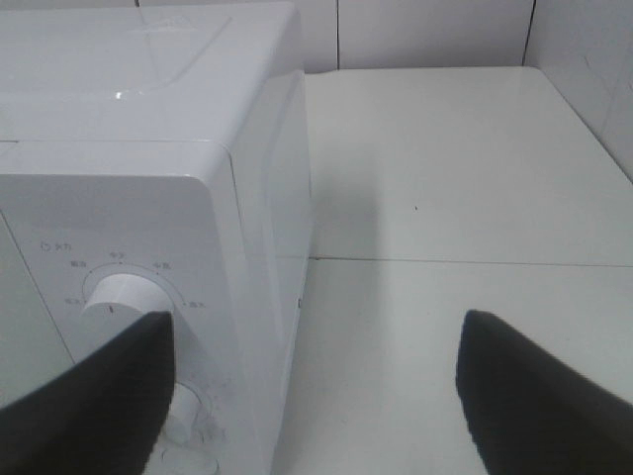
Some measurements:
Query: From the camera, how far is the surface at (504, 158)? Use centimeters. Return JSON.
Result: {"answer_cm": 69.6}
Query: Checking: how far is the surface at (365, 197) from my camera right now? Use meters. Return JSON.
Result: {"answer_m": 0.634}
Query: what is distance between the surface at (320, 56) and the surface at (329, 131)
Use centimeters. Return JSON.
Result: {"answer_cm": 27.5}
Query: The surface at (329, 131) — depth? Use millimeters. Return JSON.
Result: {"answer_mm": 798}
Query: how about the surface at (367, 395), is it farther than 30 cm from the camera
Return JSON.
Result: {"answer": true}
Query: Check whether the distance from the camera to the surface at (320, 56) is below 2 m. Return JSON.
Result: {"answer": true}
